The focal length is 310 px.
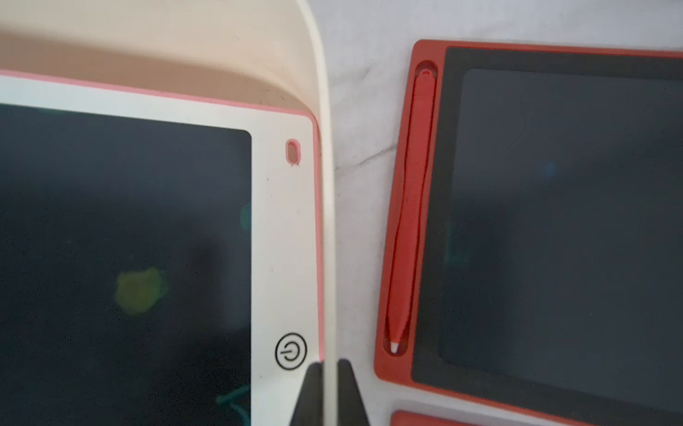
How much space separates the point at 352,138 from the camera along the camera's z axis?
0.148 metres

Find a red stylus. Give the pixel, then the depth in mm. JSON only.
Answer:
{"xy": [408, 212], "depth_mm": 138}

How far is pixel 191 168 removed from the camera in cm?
10.3

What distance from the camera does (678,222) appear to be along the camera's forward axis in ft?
0.412

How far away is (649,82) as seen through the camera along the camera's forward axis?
0.133m

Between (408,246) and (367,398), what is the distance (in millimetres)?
62

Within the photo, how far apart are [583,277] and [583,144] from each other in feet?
0.166

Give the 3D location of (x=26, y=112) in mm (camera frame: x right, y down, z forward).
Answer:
(-98, -29, 92)

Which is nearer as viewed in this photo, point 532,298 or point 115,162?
point 115,162

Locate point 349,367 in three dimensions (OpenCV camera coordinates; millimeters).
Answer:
(2, 41, 91)

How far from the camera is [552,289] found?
12.8cm

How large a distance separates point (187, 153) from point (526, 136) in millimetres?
136

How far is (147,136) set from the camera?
0.100 m

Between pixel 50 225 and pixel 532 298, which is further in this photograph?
pixel 532 298

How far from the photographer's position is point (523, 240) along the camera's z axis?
0.431 ft

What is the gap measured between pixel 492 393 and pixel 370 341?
50 mm

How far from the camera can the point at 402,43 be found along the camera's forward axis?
15.0 centimetres

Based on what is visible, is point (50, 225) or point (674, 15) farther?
point (674, 15)
